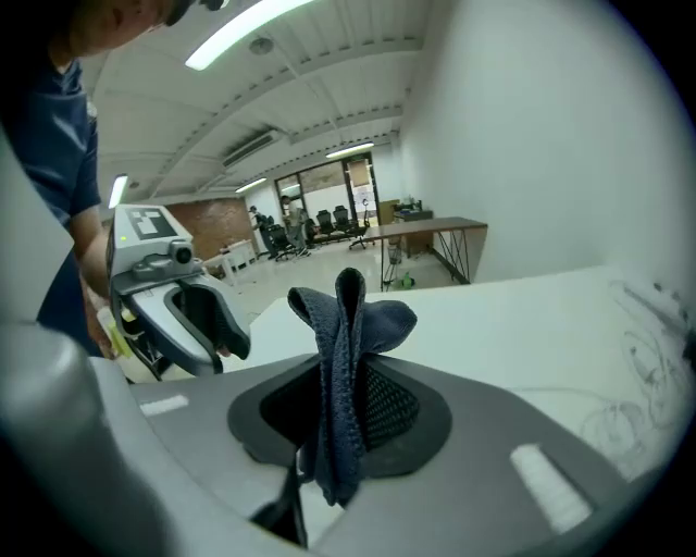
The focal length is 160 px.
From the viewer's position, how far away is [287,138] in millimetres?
2731

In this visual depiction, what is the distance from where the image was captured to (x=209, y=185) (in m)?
3.231

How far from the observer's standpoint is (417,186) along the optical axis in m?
2.748

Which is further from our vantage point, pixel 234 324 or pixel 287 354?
pixel 287 354

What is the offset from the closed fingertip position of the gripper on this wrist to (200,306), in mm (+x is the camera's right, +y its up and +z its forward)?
(-149, 19, 35)

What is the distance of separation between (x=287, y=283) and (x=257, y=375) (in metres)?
2.946

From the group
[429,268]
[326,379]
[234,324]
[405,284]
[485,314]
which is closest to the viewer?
[326,379]

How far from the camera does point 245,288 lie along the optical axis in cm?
304.4

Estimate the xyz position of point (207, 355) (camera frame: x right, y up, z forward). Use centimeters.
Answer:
(-9.7, -5.6, 8.8)

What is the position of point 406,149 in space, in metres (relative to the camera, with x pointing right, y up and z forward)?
(1.267, 2.656, 2.891)

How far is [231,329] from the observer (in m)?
0.125

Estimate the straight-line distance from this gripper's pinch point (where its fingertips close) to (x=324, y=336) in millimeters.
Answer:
22

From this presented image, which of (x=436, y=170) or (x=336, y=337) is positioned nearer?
(x=336, y=337)

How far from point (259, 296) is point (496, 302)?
2.917 meters

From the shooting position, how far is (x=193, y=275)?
5.60 inches

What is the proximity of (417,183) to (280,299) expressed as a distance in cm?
320.0

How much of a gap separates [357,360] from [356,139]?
16.272ft

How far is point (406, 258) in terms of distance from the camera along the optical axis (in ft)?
8.690

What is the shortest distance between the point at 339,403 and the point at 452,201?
2.034 meters

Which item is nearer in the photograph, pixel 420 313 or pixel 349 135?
pixel 420 313

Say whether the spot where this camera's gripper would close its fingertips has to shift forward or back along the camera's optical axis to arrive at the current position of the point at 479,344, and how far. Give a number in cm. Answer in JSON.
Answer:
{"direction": "forward", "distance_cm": 10.1}

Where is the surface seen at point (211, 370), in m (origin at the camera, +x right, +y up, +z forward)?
(-0.095, -0.067, 0.087)

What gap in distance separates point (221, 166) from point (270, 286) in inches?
120.69

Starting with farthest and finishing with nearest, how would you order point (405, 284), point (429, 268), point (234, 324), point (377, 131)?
point (377, 131) → point (429, 268) → point (405, 284) → point (234, 324)

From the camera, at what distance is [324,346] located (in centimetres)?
9.0

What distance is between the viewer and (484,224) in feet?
3.303

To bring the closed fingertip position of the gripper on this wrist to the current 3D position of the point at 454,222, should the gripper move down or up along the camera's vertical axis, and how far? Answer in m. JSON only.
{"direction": "up", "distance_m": 0.508}
